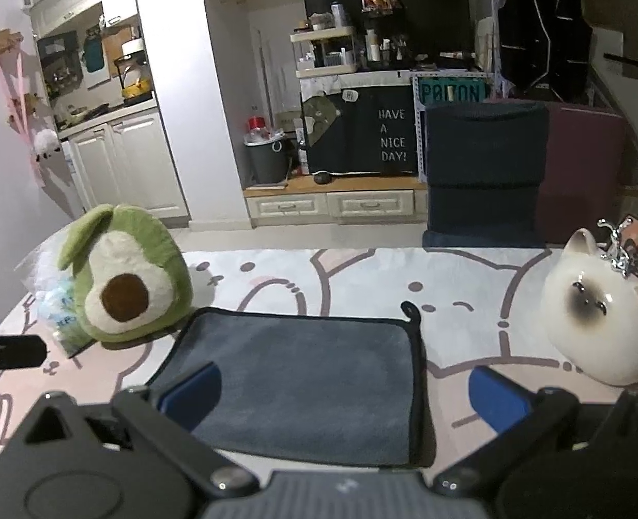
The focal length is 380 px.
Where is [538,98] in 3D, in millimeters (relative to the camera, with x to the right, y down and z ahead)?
(1050, -806, 1536)

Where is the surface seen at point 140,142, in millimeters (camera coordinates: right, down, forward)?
(-1156, -759, 2219)

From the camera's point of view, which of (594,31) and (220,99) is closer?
(594,31)

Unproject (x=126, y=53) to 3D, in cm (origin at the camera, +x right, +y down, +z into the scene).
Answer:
(-121.5, -128.8, 193.5)

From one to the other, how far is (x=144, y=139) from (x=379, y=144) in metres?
1.465

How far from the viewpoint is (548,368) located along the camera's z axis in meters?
0.347

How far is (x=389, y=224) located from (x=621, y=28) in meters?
1.756

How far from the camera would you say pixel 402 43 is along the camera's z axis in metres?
1.729

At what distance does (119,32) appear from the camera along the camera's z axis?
2208 millimetres

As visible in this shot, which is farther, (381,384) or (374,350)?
(374,350)

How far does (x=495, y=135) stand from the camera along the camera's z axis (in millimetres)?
996

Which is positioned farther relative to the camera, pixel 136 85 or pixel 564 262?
pixel 136 85

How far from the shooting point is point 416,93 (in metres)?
1.768

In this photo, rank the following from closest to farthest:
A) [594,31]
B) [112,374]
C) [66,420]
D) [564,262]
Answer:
[66,420]
[564,262]
[112,374]
[594,31]

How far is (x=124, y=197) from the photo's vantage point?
2503 millimetres

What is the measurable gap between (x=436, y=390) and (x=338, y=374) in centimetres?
10.2

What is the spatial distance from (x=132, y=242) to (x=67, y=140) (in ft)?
8.538

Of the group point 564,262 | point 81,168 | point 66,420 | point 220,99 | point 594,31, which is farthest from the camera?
point 81,168

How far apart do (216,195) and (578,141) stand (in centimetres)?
204.3

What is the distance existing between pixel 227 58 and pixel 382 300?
1995 millimetres

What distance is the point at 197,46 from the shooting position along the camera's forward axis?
1800 mm

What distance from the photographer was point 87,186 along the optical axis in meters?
2.496

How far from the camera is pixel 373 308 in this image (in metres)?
0.479
